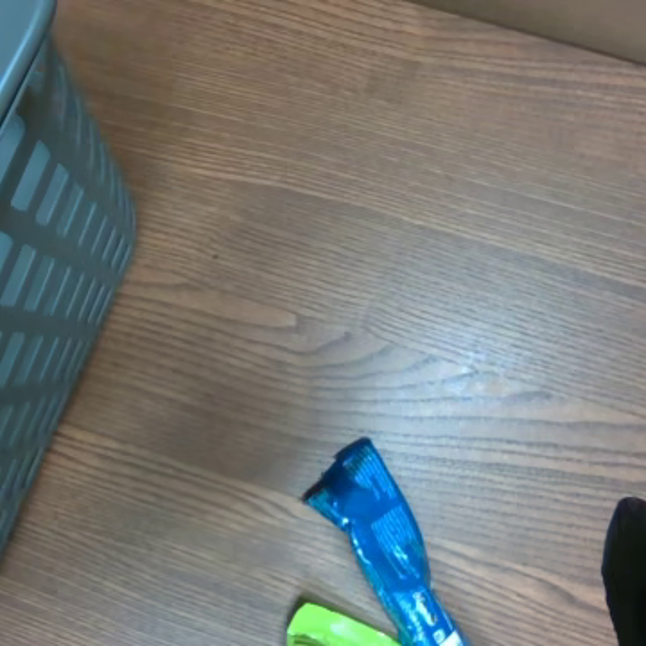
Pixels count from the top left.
The Euclidean distance from the gripper fingertips to the blue packet is 30.1 cm.
